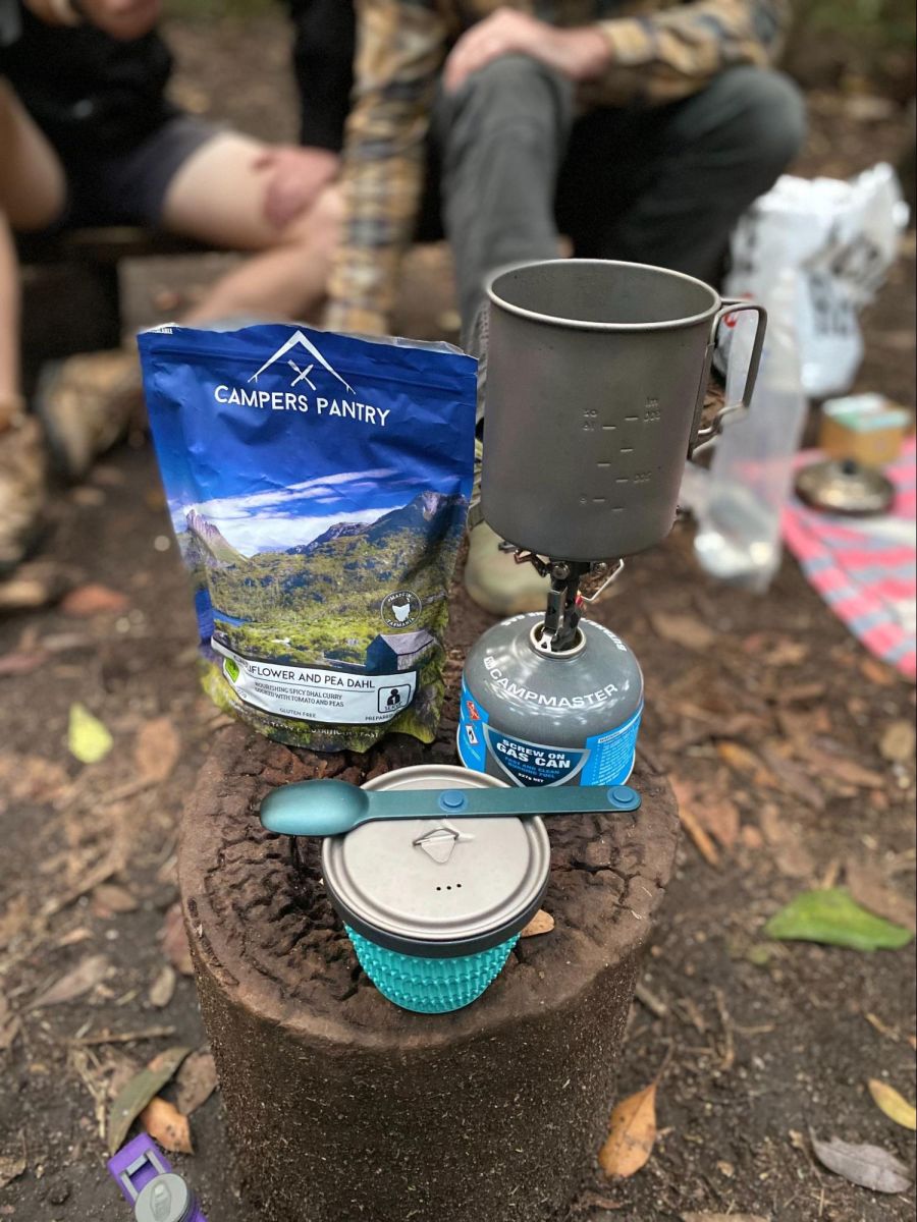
Less than 60cm from the camera: is that where the blue foil food pouch at <314, 518> is? Return JSON. -> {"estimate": false}
Is the distance from the camera to the dark cooking pot lid at <845, 488> greater than the distance to the camping gas canister at <549, 707>? Return JSON. -> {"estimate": true}
Of the collapsible silicone cup at <436, 894> and the clear plastic bottle at <756, 452>, which is a longer way from the camera? Return JSON. -> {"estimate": "clear plastic bottle"}
The teal spoon at <427, 802> — depth? Report lengths in centimeters. Return JSON. -> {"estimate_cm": 81.8}
Of pixel <78, 698> and pixel <475, 938>, which has the smaller depth? Return JSON. -> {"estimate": "pixel <475, 938>"}
pixel <103, 329> vs pixel <582, 171>, which is further away
Return JSON. -> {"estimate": "pixel <103, 329>"}
